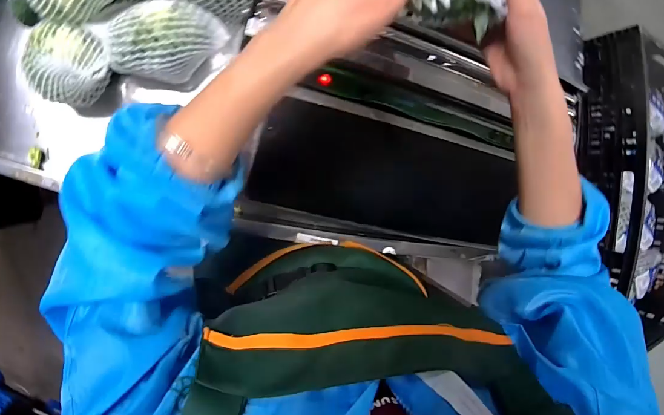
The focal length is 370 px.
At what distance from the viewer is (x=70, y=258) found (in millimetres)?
194

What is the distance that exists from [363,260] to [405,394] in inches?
10.49

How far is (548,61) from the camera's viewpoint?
0.230 m

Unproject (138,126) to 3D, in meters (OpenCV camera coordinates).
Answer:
(-0.132, -0.052, 0.225)

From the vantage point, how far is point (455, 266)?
130.0 centimetres

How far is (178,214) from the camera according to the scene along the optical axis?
0.201 meters

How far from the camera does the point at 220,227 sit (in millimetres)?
262

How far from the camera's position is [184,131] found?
22.1 cm

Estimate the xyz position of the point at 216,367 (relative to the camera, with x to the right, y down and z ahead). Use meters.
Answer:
(-0.067, 0.102, 0.208)

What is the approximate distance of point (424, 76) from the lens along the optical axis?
518 millimetres

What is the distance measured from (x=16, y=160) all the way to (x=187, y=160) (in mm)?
459

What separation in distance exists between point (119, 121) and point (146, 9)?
269mm

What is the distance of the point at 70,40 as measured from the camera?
354 mm

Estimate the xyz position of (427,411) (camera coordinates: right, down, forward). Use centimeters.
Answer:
(5.7, 12.1, 18.9)

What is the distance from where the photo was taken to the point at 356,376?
199 mm
